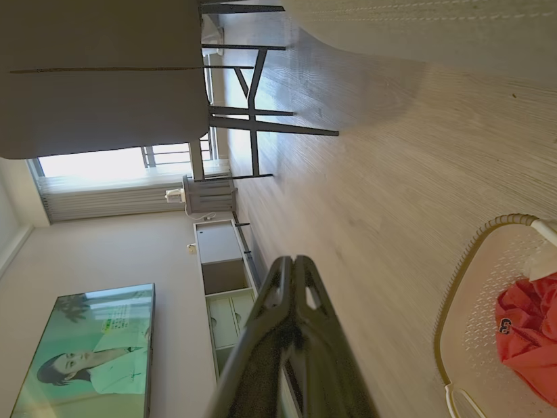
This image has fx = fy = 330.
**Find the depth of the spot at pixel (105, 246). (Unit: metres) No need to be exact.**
About 3.52 m.

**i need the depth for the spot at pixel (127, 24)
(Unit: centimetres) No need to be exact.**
It's roughly 80 cm from the lens.

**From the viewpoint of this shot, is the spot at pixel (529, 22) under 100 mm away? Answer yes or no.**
No.

